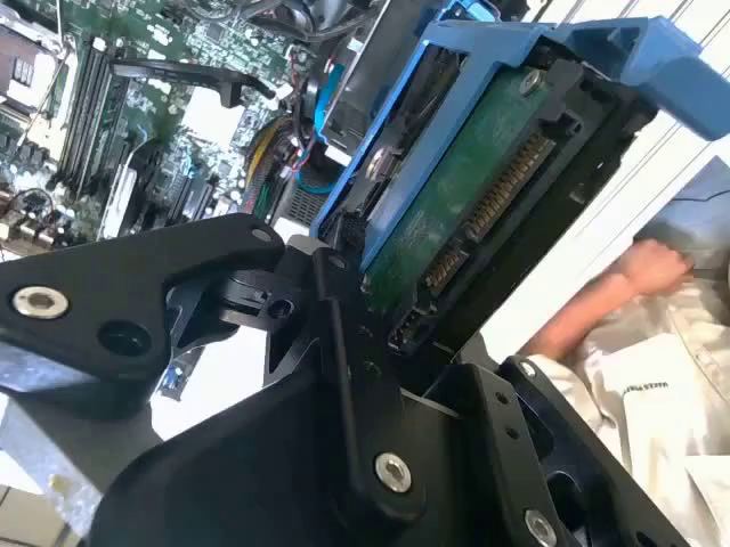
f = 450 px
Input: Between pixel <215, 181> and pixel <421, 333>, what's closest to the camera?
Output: Pixel <421, 333> is closer.
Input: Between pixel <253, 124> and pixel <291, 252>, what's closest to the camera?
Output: Pixel <291, 252> is closer.
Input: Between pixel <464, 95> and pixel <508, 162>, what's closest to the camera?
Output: Pixel <508, 162> is closer.
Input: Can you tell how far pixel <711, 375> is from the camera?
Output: Looks like 601 mm.
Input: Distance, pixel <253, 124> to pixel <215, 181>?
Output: About 70 mm.
